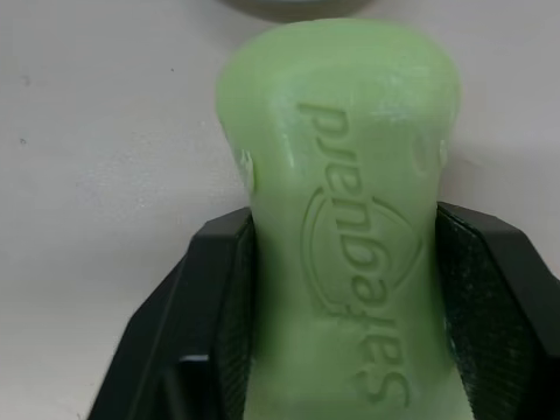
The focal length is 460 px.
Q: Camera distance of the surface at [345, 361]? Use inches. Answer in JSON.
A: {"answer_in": 3.1}
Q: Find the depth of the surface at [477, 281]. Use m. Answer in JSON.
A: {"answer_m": 0.071}
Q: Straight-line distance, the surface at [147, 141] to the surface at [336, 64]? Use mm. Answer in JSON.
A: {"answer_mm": 48}
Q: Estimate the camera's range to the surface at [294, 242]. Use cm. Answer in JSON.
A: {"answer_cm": 8.0}
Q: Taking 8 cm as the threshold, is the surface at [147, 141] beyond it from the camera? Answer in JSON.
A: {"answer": true}
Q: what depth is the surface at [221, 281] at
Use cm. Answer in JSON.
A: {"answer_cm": 6.7}
